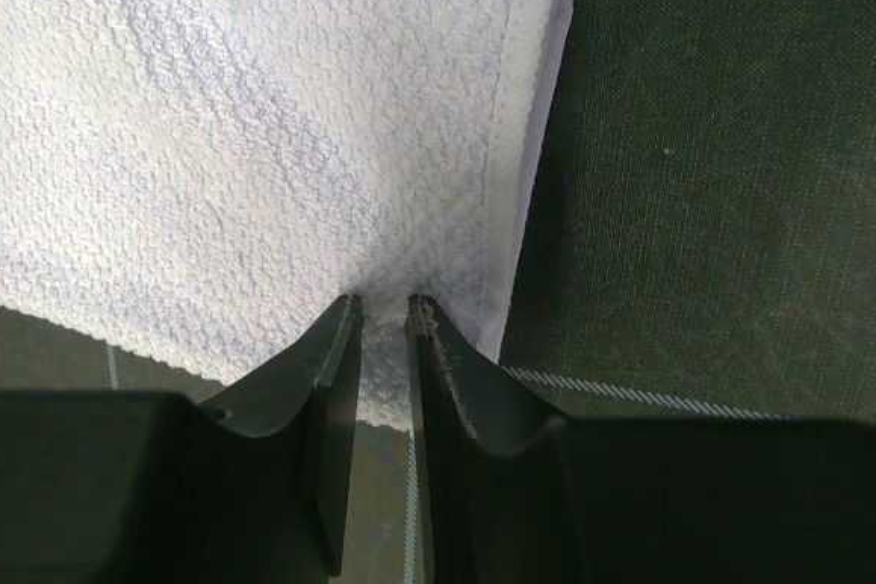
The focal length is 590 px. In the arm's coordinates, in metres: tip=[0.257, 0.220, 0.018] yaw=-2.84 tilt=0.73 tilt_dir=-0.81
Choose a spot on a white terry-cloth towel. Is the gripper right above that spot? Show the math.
White terry-cloth towel: pixel (212, 108)
Going straight down, the gripper lands at: (383, 315)
Error right in the image ≈ -0.042 m
Error up in the image ≈ 0.051 m
Image right, in the arm's axes = (cos(yaw), sin(yaw)) = (cos(-2.84), sin(-2.84)) = (-0.955, -0.297)
Image up, in the arm's axes = (-sin(yaw), cos(yaw)) = (0.297, -0.955)
Move = error right × image right + error up × image up = -0.042 × (-0.955, -0.297) + 0.051 × (0.297, -0.955) = (0.055, -0.036) m
Goal = tip + move = (0.257, 0.220) + (0.055, -0.036) = (0.312, 0.184) m
Length of the move = √(0.055² + (-0.036)²) = 0.066 m
Lined up (within 0.02 m)? 0.066 ≥ 0.02, so no
